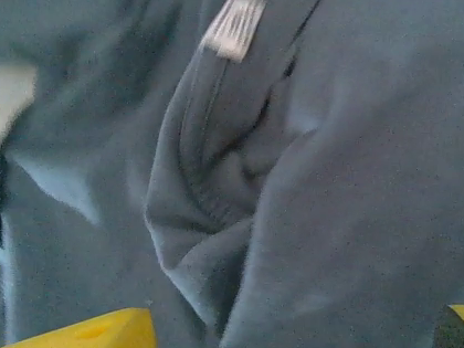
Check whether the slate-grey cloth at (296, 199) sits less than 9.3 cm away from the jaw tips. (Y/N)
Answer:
Y
